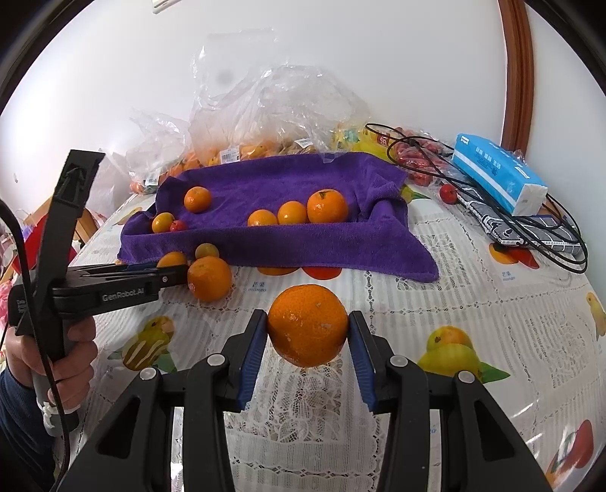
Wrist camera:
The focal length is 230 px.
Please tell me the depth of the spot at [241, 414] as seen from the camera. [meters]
0.120
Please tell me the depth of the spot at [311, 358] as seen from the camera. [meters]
0.102
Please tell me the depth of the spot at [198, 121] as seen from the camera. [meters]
0.311
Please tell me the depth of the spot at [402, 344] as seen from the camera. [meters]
0.149
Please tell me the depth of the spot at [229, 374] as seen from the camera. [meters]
0.071
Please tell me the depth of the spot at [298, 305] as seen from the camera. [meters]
0.107
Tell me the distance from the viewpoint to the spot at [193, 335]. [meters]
0.172
